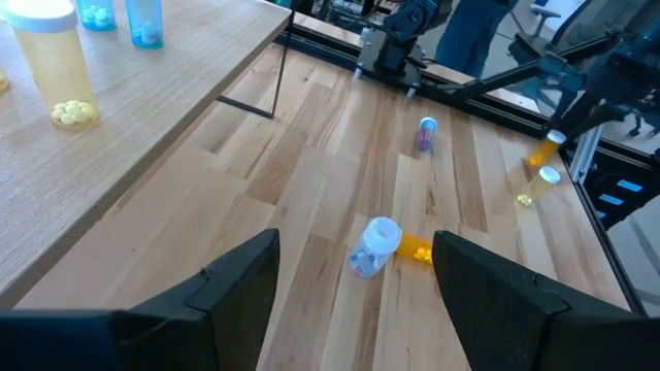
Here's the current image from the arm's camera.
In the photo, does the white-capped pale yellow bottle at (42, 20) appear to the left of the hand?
Yes.

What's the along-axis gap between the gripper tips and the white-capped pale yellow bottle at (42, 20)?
66 mm in the pointing direction.

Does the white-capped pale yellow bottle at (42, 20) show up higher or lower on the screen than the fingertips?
The white-capped pale yellow bottle at (42, 20) is higher in the picture.

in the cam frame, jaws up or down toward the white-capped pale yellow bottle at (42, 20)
Camera frame says up.

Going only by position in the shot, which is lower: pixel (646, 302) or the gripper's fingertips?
In the shot, pixel (646, 302) appears lower than the gripper's fingertips.

